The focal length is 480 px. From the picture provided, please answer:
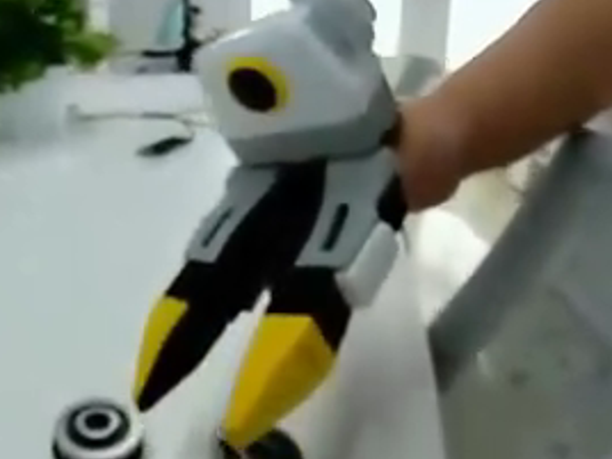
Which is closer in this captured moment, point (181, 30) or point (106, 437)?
point (106, 437)

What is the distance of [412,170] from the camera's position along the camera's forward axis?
243 millimetres

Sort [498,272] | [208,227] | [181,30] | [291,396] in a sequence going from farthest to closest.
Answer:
[181,30]
[498,272]
[208,227]
[291,396]

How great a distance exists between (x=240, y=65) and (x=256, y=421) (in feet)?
0.453

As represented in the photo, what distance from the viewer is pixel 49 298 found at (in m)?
0.306

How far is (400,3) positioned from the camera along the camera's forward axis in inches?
187.26

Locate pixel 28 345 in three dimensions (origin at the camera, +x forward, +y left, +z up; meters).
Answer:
(0.254, 0.167, -0.068)

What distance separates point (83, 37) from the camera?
719mm

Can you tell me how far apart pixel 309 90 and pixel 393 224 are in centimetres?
6.4

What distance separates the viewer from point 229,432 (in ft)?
0.482

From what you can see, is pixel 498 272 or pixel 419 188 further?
pixel 498 272

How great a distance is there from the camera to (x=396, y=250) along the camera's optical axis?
19.1 centimetres

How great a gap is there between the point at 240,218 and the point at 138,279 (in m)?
0.162

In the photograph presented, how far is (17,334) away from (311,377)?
210 mm

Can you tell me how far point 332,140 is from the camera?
0.683ft

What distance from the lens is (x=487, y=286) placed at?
334mm

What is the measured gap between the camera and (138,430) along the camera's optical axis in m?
0.194

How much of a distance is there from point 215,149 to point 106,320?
0.479 metres

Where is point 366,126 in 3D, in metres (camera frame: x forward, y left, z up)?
(0.200, -0.027, 0.043)

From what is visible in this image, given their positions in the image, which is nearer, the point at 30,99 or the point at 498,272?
the point at 498,272

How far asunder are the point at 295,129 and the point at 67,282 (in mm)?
227

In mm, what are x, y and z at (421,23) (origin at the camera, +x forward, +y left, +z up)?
(4825, -1356, 2200)

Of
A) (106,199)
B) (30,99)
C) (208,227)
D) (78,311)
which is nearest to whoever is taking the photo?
(208,227)
